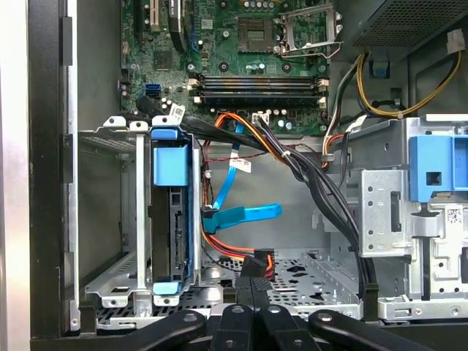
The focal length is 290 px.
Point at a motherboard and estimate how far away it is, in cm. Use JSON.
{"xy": [207, 56], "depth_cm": 33.9}
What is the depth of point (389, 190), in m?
0.201
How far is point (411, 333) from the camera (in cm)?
18.9
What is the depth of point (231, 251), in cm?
25.3
